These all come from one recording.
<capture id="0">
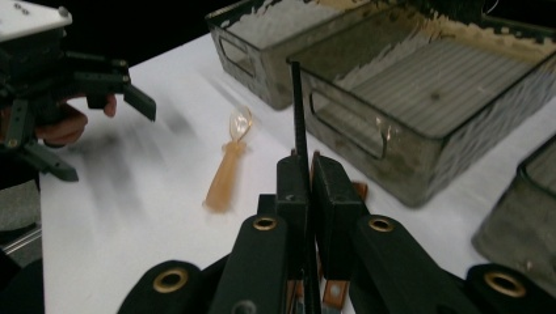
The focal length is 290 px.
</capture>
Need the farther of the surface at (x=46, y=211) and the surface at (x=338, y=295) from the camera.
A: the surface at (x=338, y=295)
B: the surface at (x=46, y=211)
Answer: B
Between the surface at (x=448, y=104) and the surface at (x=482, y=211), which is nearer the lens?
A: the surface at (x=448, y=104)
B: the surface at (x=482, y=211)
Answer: B
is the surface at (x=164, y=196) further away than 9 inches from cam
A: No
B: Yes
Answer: B
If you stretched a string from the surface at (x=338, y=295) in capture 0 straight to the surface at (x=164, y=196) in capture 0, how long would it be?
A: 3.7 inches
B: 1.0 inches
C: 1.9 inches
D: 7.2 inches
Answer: D
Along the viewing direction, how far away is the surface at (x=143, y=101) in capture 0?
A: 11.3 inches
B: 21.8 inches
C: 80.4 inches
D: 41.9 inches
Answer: A
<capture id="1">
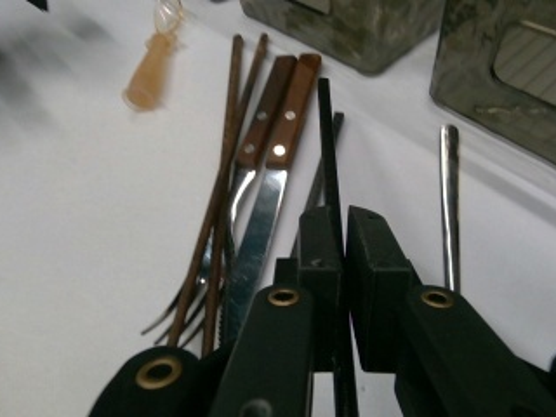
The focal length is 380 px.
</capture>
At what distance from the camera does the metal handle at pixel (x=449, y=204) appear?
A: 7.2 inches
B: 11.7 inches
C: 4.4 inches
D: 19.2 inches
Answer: A
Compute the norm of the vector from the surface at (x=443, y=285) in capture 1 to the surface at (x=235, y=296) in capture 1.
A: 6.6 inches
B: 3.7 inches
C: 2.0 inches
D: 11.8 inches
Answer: B
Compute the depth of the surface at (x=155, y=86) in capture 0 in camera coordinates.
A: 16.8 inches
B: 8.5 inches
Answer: A
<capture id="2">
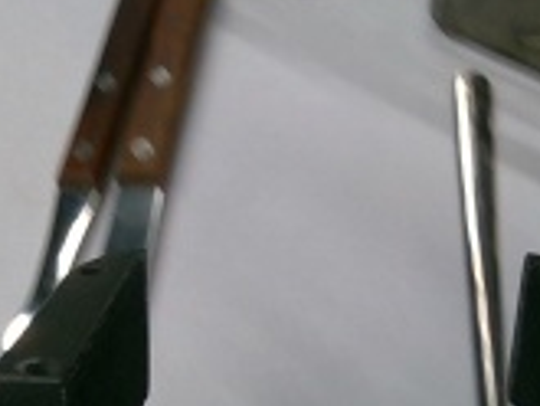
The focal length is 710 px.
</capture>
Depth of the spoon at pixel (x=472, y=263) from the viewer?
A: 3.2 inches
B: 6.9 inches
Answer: B
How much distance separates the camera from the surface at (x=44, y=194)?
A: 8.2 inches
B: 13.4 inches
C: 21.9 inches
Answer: A
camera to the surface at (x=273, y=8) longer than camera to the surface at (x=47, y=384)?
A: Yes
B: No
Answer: A
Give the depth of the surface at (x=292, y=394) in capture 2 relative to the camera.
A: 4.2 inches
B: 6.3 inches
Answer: B
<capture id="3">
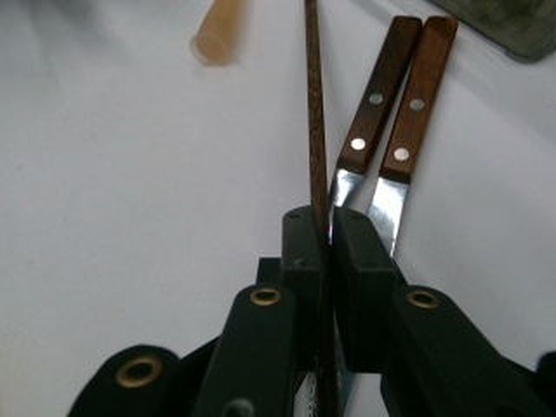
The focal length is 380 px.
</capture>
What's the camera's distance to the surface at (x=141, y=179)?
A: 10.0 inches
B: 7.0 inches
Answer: B
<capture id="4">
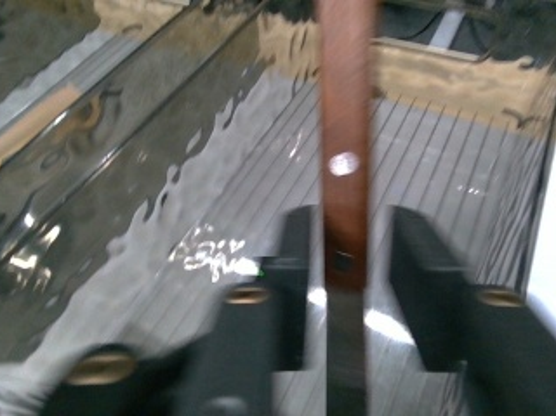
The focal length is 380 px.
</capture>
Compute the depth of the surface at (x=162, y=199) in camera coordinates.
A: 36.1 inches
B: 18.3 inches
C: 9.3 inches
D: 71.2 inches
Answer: C
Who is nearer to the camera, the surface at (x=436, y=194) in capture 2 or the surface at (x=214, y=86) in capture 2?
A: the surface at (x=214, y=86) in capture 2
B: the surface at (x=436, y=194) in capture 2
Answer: B
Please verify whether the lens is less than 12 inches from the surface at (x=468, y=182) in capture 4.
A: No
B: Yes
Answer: B
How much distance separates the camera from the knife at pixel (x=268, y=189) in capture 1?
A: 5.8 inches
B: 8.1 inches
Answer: B
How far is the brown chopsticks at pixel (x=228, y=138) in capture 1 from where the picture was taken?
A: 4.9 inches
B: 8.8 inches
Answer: B
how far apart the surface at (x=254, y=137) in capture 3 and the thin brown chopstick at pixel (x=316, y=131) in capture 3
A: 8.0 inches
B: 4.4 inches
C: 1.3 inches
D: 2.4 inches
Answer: C
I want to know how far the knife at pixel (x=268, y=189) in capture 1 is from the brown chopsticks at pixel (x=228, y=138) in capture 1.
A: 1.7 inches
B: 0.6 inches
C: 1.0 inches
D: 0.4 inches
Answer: A
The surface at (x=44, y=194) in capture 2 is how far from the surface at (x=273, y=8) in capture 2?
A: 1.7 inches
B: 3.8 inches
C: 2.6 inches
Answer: B
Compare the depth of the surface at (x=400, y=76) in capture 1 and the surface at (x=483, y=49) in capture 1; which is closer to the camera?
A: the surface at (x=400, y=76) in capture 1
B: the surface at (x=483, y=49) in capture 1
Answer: B
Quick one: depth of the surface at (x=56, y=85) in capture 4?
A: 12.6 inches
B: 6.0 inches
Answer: A
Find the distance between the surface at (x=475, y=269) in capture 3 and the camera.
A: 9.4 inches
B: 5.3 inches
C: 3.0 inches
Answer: B
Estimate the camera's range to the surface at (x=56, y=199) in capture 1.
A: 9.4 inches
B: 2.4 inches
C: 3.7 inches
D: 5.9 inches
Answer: A
